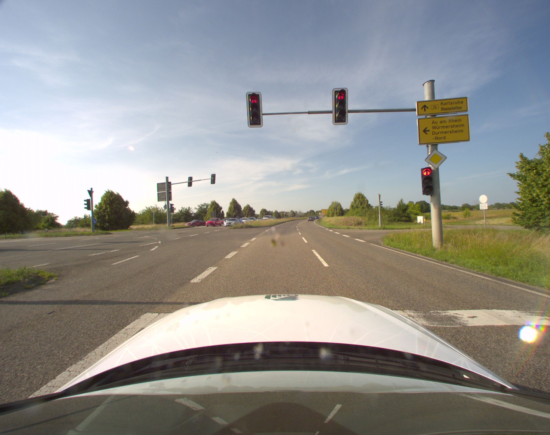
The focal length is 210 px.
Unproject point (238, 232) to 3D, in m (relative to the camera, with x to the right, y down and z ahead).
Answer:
(-4.22, 1.66, 21.65)

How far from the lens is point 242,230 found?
24892 mm

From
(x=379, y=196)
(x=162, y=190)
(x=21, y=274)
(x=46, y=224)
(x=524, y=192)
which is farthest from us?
(x=46, y=224)

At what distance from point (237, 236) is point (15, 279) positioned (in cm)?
1255

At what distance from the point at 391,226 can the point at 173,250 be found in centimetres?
2346

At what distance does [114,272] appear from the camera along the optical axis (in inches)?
232

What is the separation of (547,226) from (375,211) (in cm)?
1956

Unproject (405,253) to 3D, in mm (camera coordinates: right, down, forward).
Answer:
(5302, 1513, 8596)

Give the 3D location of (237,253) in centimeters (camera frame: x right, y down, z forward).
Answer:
(-176, 155, 872)

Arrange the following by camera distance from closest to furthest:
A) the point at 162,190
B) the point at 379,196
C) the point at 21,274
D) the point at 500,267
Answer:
the point at 21,274 < the point at 500,267 < the point at 379,196 < the point at 162,190

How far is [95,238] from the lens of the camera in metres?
17.0

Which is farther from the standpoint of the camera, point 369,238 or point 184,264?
point 369,238

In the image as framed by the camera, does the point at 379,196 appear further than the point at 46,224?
No

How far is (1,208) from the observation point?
33.1 metres

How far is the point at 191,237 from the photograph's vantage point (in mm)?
16156

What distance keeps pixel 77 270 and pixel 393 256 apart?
1054cm

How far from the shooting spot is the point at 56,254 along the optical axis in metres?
9.23

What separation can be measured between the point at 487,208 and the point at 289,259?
1660 centimetres

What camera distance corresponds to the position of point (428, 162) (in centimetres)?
842

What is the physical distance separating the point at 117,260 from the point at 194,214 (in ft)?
249

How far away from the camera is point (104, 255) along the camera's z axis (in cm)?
868

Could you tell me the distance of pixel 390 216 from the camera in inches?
1141

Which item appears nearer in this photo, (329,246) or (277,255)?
(277,255)
